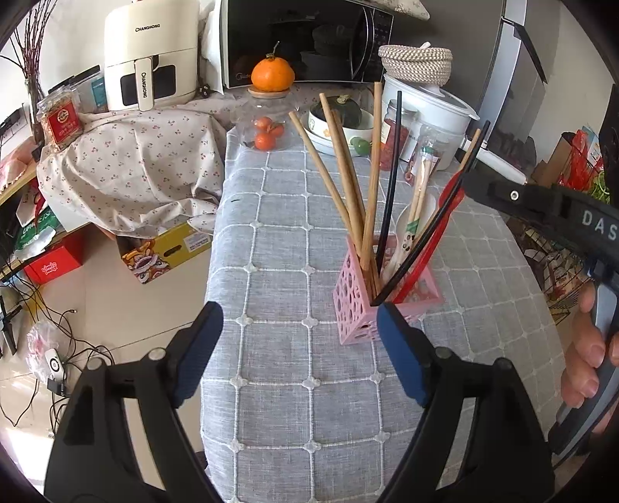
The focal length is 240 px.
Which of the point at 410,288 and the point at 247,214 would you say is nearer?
the point at 410,288

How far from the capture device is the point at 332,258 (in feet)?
1.02

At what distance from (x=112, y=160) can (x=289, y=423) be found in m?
0.56

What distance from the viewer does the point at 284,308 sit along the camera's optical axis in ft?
0.86

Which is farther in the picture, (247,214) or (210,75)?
(210,75)

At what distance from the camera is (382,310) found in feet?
0.35

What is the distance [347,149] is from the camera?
0.17m

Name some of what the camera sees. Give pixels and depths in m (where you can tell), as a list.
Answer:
- dark squash (345,119)
- grey checked tablecloth (286,271): 0.294 m
- black chopstick (391,182): 0.189 m
- white spoon (403,223): 0.195 m
- pink perforated utensil holder (358,302)

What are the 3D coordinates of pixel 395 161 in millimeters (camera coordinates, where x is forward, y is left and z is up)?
(181, -81, 69)

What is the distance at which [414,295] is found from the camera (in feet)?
0.68

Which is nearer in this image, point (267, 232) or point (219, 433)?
point (219, 433)

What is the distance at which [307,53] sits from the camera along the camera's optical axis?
1.389 feet

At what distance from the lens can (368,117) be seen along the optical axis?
468 millimetres

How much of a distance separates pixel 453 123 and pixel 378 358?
1.505 feet

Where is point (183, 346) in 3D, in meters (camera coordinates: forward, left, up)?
(0.073, 0.042, -0.038)

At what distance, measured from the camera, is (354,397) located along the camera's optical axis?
201 millimetres

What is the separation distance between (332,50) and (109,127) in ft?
1.81

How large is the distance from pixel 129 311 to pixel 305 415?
0.59m
